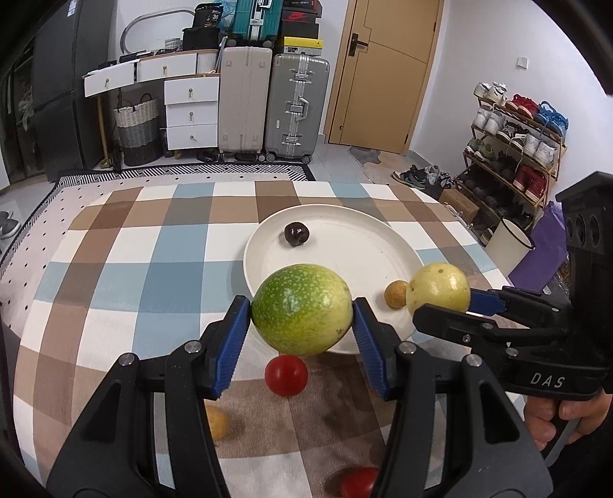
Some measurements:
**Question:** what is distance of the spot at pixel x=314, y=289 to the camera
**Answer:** Approximately 10 cm

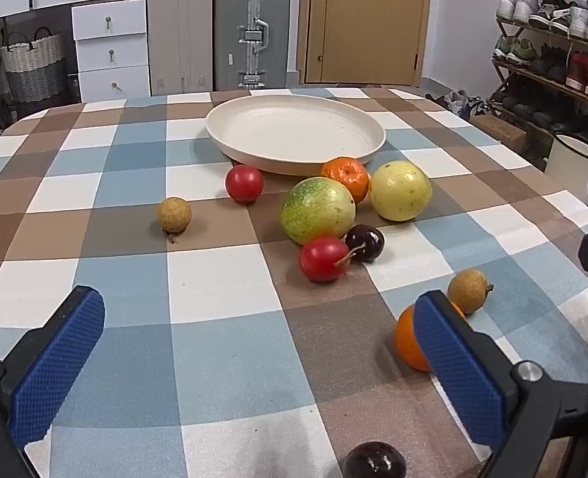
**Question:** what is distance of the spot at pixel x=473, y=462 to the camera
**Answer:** Approximately 14 cm

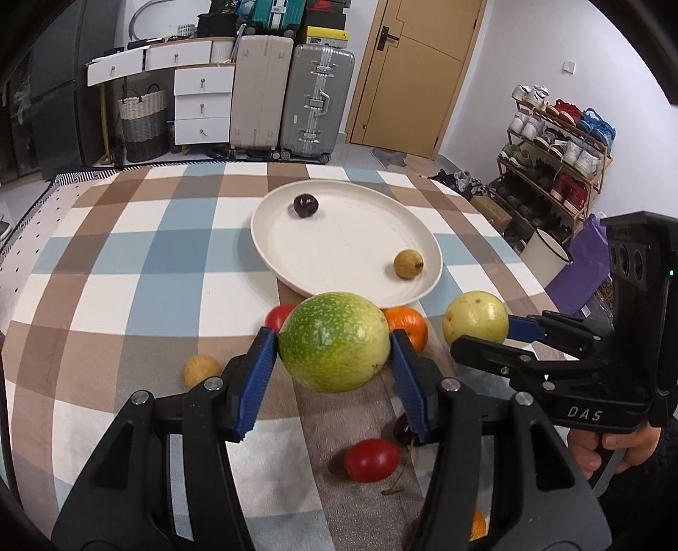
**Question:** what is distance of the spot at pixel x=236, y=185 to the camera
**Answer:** Approximately 32 cm

